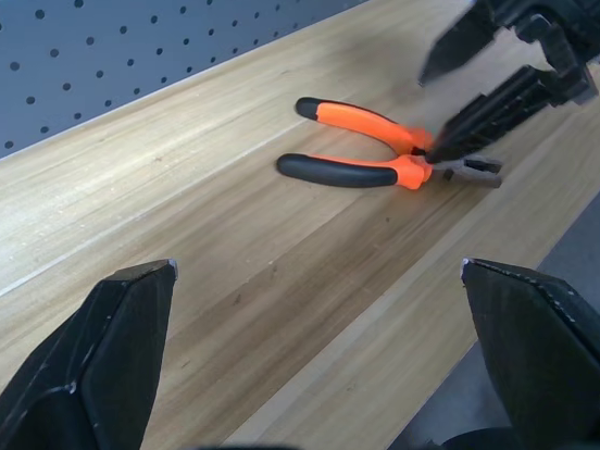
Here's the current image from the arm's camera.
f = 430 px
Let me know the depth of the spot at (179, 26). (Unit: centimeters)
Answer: 32 centimeters
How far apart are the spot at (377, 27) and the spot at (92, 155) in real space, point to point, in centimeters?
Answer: 30 centimeters
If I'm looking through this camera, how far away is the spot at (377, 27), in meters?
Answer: 0.43 meters
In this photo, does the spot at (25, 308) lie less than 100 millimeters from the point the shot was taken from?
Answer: Nope
